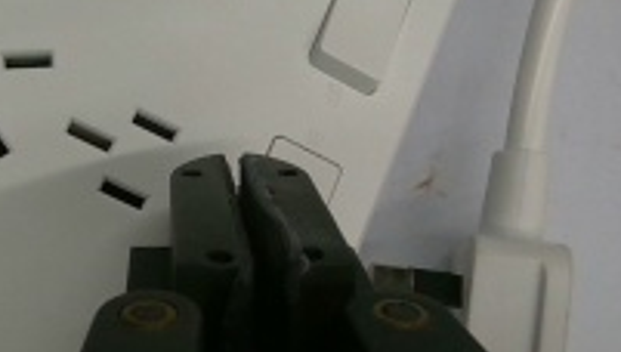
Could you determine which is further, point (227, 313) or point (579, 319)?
point (579, 319)

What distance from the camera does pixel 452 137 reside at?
0.161m

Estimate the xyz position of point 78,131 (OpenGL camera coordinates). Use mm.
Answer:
(-39, 8, -108)

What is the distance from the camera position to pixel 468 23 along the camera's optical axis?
16.6 centimetres

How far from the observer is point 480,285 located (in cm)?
12.6

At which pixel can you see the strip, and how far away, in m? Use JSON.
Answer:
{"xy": [152, 35], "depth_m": 0.114}

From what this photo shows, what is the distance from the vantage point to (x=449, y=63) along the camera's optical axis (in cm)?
16.3

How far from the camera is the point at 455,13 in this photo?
165 millimetres

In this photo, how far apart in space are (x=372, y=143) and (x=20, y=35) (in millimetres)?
65

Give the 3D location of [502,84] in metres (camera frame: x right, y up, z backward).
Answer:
(0.043, 0.021, -0.168)

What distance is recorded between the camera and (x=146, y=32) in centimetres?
11.4

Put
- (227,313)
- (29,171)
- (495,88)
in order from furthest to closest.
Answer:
1. (495,88)
2. (29,171)
3. (227,313)

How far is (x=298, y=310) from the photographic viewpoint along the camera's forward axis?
75 mm

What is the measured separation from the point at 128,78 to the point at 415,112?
2.80 inches

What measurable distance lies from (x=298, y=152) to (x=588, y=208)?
8.6cm

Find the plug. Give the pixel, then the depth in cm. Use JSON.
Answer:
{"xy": [514, 285], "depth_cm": 12.7}

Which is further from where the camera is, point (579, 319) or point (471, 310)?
point (579, 319)

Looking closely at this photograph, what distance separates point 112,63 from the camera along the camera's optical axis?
0.364 ft

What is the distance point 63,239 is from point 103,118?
0.021m
